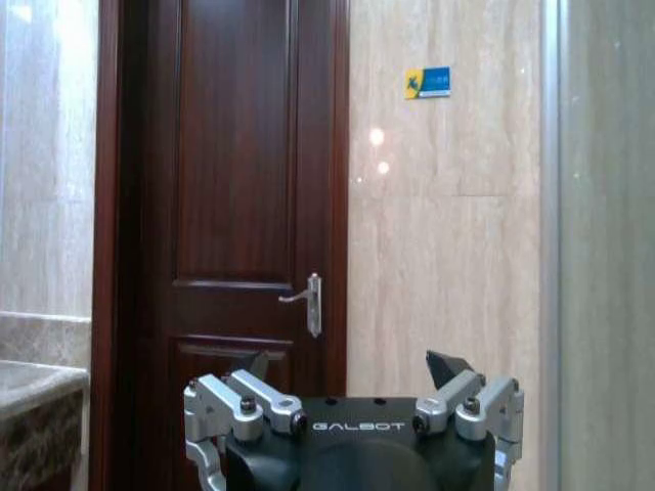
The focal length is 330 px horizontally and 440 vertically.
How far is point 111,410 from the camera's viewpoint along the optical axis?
3.505ft

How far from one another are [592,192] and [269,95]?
0.958 meters

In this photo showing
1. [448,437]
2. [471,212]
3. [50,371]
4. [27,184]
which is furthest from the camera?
[27,184]

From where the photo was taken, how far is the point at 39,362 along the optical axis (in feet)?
3.587

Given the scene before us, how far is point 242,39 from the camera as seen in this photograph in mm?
1143

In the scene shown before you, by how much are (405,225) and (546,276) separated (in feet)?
1.244

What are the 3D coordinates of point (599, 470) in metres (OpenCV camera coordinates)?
(0.665, 0.411, 0.812)

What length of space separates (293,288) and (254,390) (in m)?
0.952

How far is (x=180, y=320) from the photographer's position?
1.148 metres

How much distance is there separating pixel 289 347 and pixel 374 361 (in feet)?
0.963

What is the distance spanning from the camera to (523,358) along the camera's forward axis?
896 millimetres

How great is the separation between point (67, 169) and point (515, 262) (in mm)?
1452

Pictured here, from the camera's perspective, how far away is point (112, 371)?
106.8 cm

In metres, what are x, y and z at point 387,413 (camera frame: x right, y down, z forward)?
(0.023, 0.049, 0.131)

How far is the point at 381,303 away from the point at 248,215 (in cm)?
50.2

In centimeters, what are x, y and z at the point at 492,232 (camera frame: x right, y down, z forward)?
(44.9, -3.4, 91.3)

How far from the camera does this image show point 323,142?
1.074 m

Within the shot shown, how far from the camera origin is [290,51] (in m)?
1.111

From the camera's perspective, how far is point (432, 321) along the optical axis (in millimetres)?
921

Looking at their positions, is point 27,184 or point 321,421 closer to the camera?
point 321,421

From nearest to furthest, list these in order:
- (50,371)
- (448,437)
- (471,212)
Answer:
(448,437) → (471,212) → (50,371)

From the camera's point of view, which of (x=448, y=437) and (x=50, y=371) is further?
(x=50, y=371)
